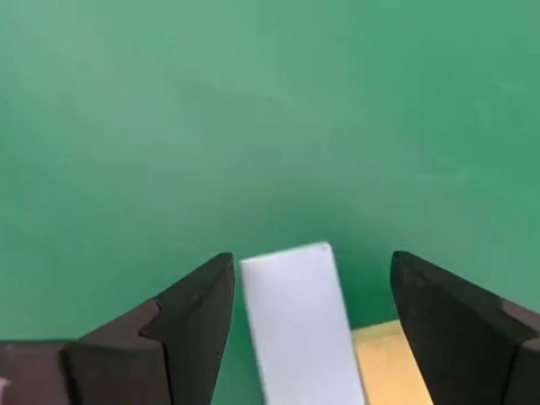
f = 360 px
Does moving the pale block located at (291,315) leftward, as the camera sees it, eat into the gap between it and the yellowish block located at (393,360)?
No.
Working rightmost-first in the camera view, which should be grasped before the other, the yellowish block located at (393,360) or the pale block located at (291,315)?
The yellowish block.
